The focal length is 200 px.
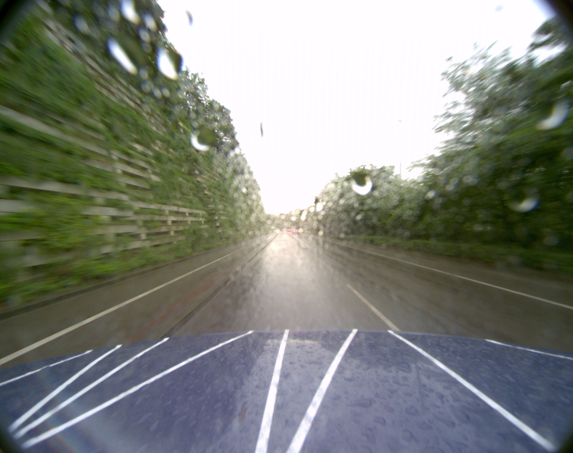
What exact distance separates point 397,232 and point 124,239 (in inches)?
616

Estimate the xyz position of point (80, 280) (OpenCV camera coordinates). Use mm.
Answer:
(-4745, 1177, 4601)

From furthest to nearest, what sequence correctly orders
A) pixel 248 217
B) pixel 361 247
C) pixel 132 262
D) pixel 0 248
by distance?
pixel 248 217
pixel 361 247
pixel 132 262
pixel 0 248

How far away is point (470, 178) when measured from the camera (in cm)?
586

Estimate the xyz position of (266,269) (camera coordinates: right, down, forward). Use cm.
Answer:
(-86, 165, 824)

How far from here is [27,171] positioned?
4596mm

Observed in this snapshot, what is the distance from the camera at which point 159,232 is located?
10.2 m

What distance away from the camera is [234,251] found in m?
13.5

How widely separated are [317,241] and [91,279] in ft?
61.2

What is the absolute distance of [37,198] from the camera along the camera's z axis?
16.5 ft

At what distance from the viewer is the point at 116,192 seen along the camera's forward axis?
7.03 metres

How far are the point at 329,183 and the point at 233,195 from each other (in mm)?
12519

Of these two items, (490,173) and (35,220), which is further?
(490,173)

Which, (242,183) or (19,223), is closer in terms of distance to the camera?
(19,223)

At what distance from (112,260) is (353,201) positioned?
18.1 meters

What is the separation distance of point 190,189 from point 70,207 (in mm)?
10178

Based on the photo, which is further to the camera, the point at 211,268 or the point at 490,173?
the point at 211,268

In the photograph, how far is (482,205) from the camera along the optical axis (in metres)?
8.84

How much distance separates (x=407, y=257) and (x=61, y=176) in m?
12.8

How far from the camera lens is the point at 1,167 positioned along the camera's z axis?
4248mm

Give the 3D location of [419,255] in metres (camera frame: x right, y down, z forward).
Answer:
(6.24, 1.25, 9.51)

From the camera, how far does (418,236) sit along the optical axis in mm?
12256

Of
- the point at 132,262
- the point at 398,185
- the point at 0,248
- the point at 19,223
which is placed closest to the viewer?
the point at 0,248
